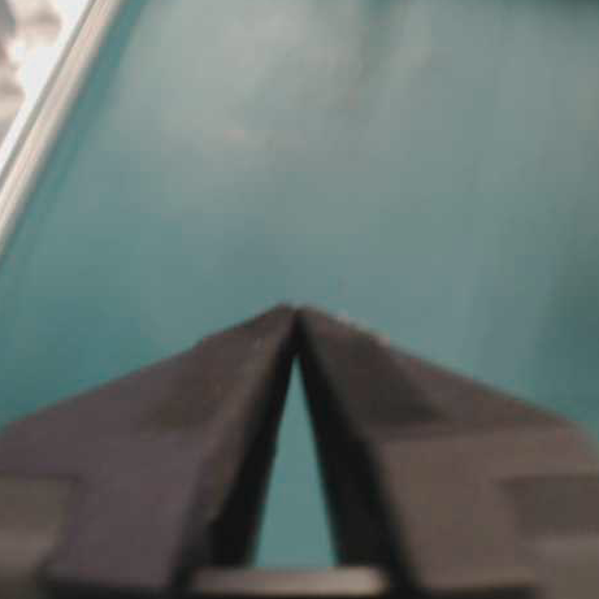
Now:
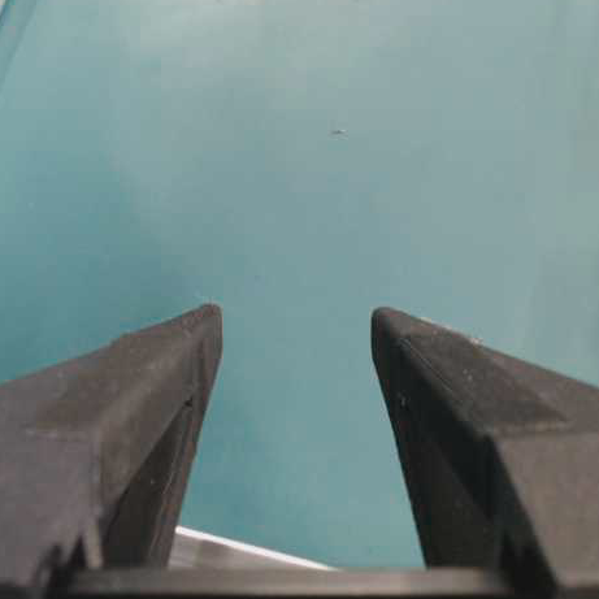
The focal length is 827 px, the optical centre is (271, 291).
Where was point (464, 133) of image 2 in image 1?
[462, 289]
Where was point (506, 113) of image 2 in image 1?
[500, 271]
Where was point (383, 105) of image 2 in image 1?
[387, 263]
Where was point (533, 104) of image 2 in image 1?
[525, 263]
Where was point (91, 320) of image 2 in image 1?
hidden
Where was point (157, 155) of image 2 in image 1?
[178, 308]
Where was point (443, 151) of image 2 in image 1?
[443, 306]
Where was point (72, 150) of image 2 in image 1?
[99, 302]
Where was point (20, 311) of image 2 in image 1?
hidden
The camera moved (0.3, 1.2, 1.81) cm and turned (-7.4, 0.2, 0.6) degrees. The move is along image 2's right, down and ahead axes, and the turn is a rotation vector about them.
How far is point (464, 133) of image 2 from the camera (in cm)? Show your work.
Same point in image 1: (462, 289)
Lens distortion: small
With the camera's turn undone = (462, 289) rotated by (7.4, -0.2, -0.6) degrees = (460, 180)
Shift in y = 180 - 133 = 47 px
Pixels from centre = 180 - 291 = -111 px
Depth = (focal length · move down - pixels from centre · move ahead) / shift = (827 · 1.2 - (-111) · 1.81) / 47 = (992.4 - (-200.91)) / 47 = 1193.31 / 47 = 25.4 cm
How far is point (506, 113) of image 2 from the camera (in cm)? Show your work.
Same point in image 1: (500, 271)
Lens distortion: small
With the camera's turn undone = (500, 271) rotated by (7.4, -0.2, -0.6) degrees = (499, 161)
Shift in y = 161 - 113 = 48 px
Pixels from centre = 161 - 291 = -130 px
Depth = (focal length · move down - pixels from centre · move ahead) / shift = (827 · 1.2 - (-130) · 1.81) / 48 = (992.4 - (-235.3)) / 48 = 1227.7 / 48 = 25.6 cm
